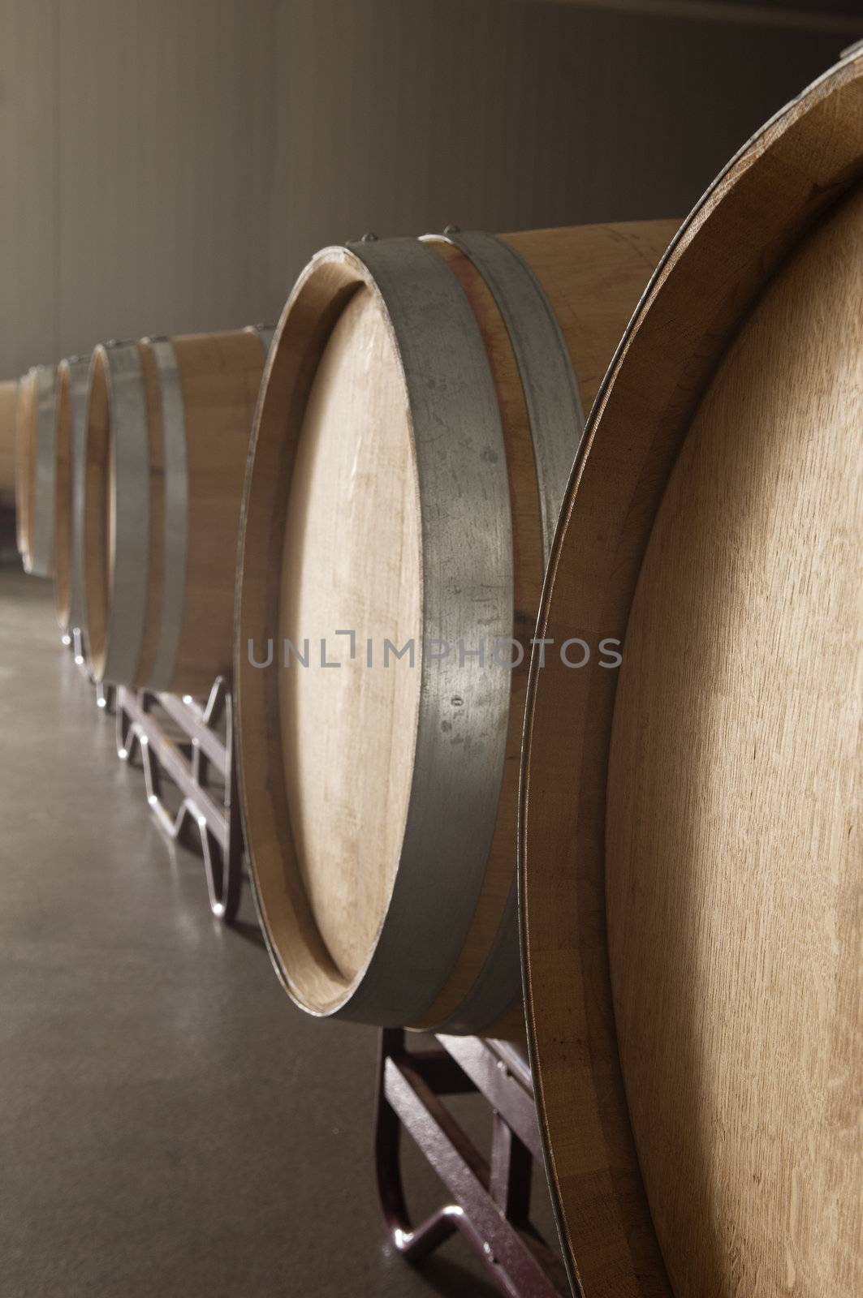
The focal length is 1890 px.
Give the depth of the wine barrel at [417, 573] relative to the camera.
4.6 ft

